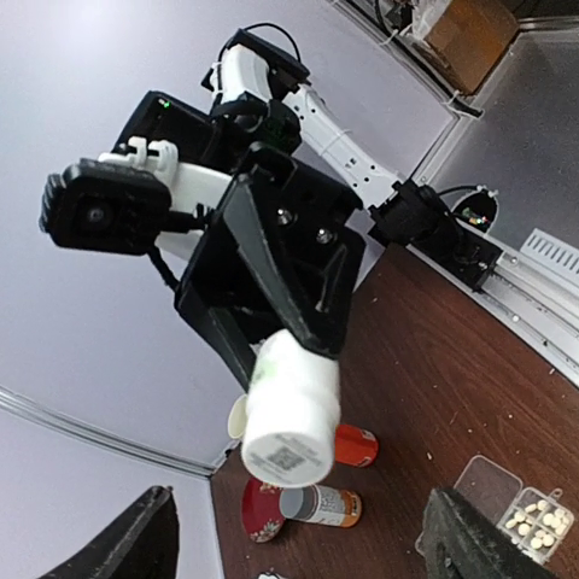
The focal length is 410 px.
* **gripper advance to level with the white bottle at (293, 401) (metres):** 0.025
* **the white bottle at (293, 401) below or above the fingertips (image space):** above
